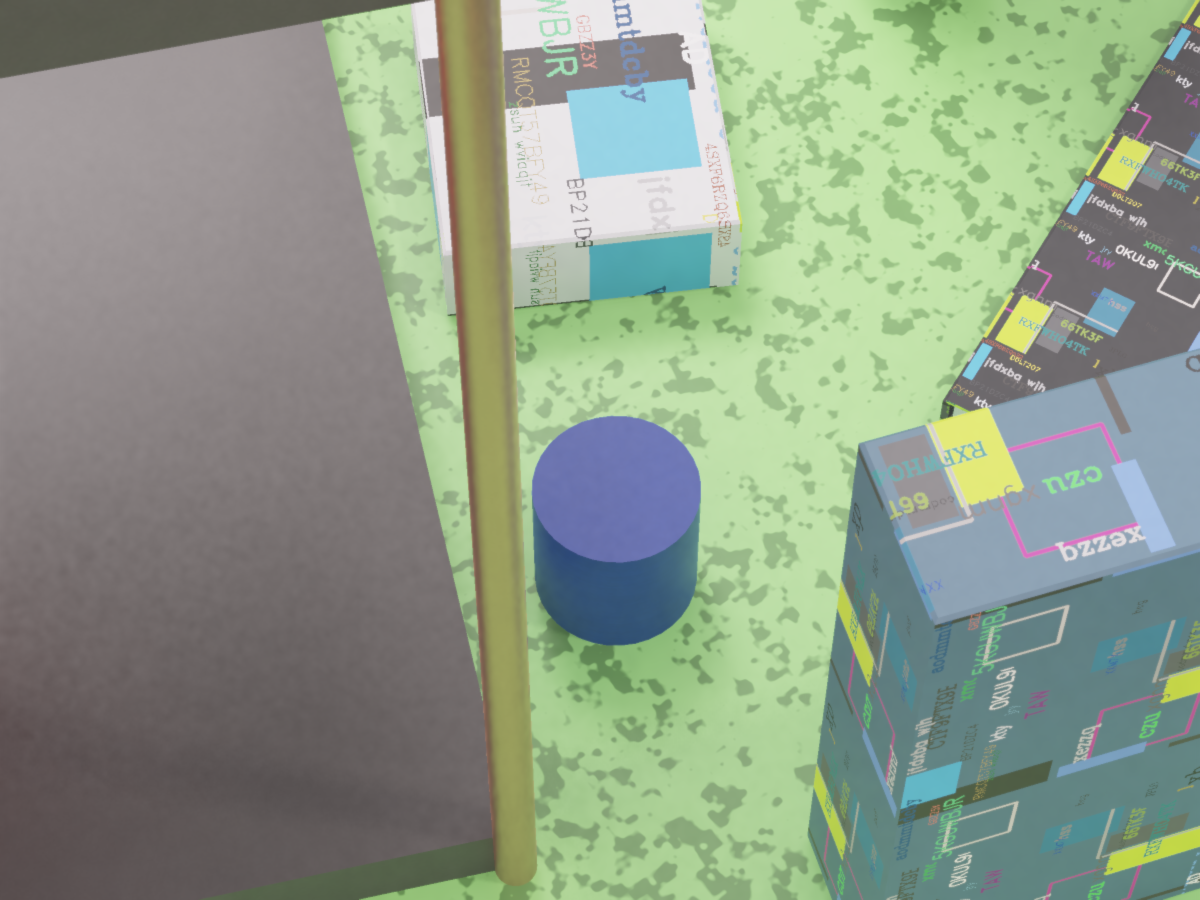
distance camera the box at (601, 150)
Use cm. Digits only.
79.5
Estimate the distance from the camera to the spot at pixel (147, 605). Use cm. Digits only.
74.2
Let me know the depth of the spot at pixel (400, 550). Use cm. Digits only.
75.0
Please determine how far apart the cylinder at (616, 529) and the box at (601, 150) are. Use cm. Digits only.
11.3
